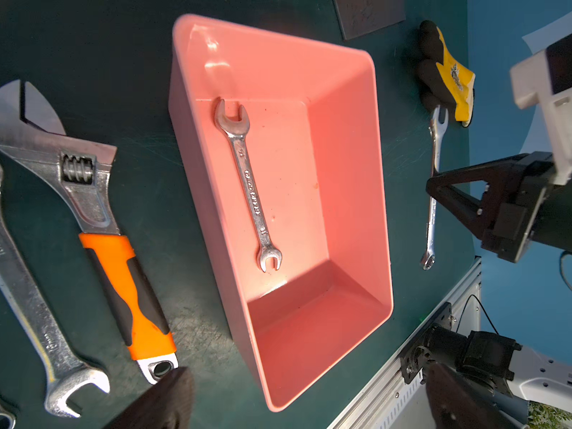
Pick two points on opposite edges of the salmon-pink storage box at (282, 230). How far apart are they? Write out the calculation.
Real span ~ 23.8 cm
Edge pixels: (266, 31), (296, 397)
Span in the image = sqrt((296 - 266)**2 + (397 - 31)**2) = 367 px
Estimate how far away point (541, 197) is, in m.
0.18
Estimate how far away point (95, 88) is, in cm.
15.7
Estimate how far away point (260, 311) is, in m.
0.25
